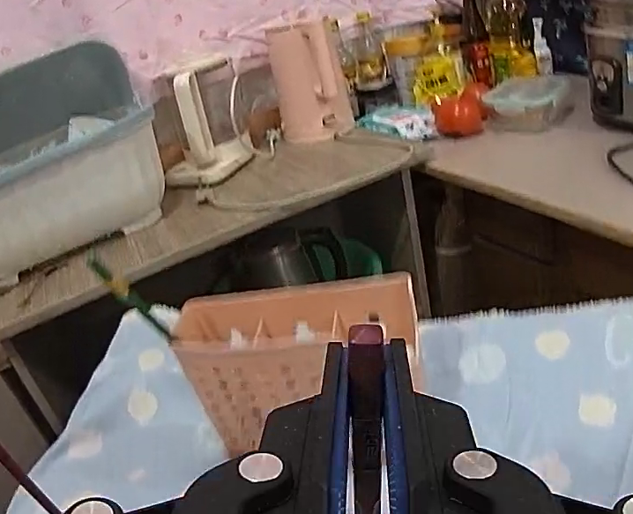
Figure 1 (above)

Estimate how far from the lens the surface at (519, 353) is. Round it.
19 inches.

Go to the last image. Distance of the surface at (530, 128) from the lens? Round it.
37 inches.

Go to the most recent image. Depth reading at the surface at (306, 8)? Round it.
44 inches.

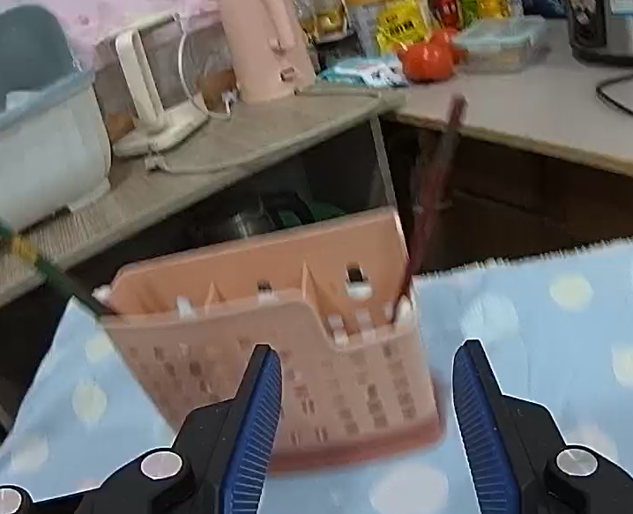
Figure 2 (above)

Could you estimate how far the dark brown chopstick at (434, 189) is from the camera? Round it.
11 inches.

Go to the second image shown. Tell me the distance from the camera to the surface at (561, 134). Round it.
24 inches.

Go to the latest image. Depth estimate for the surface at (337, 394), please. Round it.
12 inches.

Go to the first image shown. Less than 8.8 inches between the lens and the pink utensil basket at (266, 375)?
No.

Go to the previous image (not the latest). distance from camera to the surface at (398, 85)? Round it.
46 inches.

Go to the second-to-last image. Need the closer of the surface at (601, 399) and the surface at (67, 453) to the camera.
The surface at (601, 399).

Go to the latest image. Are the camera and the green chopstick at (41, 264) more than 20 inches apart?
No.

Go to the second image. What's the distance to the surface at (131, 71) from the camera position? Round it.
32 inches.

